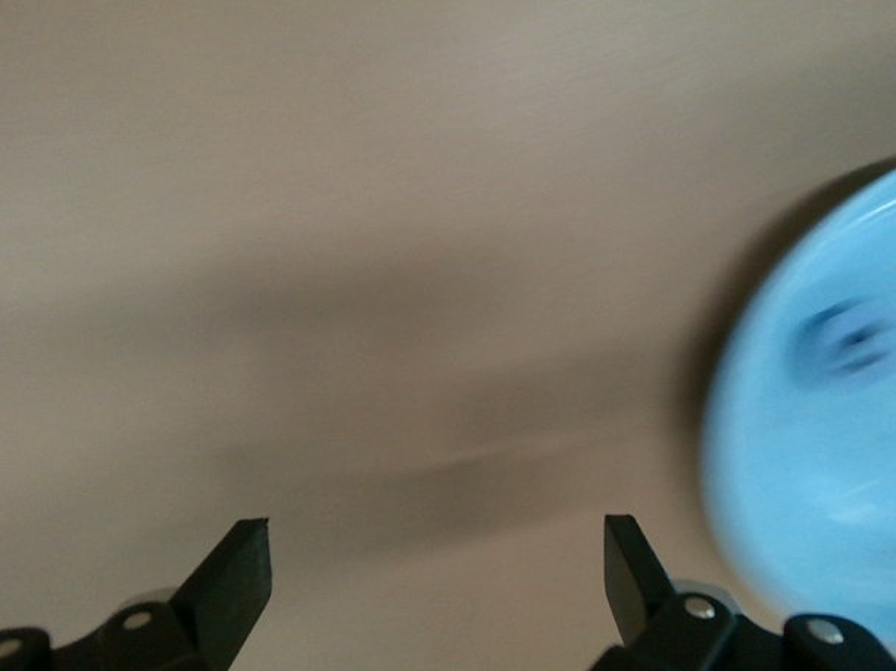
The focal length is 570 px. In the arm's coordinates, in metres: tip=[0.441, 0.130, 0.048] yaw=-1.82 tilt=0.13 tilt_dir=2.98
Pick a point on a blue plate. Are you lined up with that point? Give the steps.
Blue plate: pixel (839, 467)
Where the gripper would land: (442, 444)
Offset right in the picture ~ 0.153 m
Offset up in the picture ~ -0.012 m
Picture right, in the arm's axes = (cos(yaw), sin(yaw)) = (cos(-1.82), sin(-1.82)) = (-0.247, -0.969)
Picture up, in the arm's axes = (-sin(yaw), cos(yaw)) = (0.969, -0.247)
Move = offset right * picture right + offset up * picture up = 0.153 * (-0.247, -0.969) + (-0.012) * (0.969, -0.247) = (-0.049, -0.145) m
Target = tip + move = (0.441, 0.130) + (-0.049, -0.145) = (0.392, -0.015) m
Distance to move = sqrt((-0.049)**2 + (-0.145)**2) = 0.153 m
Lined up (within 0.02 m)? 0.153 >= 0.02, so no
